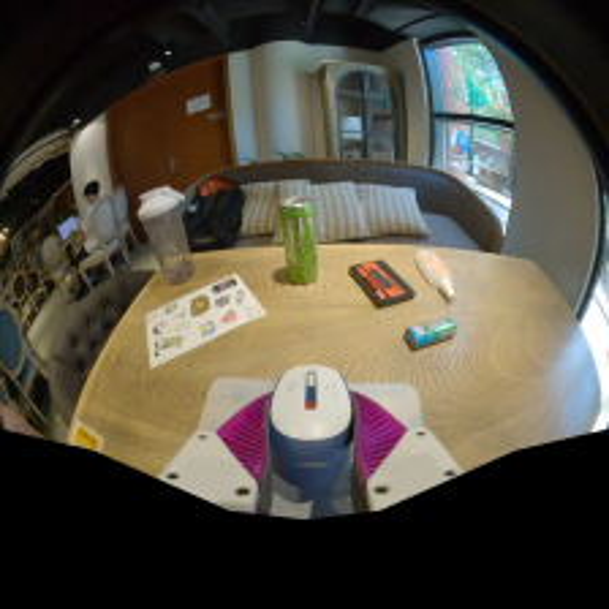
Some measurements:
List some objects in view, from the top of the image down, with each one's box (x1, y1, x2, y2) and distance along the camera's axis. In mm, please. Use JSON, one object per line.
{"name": "striped pillow", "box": [239, 179, 310, 237], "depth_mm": 1165}
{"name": "striped pillow", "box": [310, 182, 372, 242], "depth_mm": 1077}
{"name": "striped pillow", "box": [356, 185, 430, 237], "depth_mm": 1056}
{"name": "white chair", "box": [114, 185, 139, 247], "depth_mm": 2215}
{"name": "clear plastic cup", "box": [139, 188, 193, 285], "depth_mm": 363}
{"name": "black backpack", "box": [185, 188, 245, 253], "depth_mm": 1100}
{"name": "green can", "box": [280, 196, 318, 283], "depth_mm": 353}
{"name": "white glue bottle", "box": [416, 250, 454, 302], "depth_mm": 436}
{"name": "black and red cassette", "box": [348, 261, 416, 307], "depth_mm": 406}
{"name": "sticker sheet", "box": [147, 275, 266, 370], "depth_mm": 387}
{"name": "green and blue packet", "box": [405, 318, 457, 351], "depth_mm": 299}

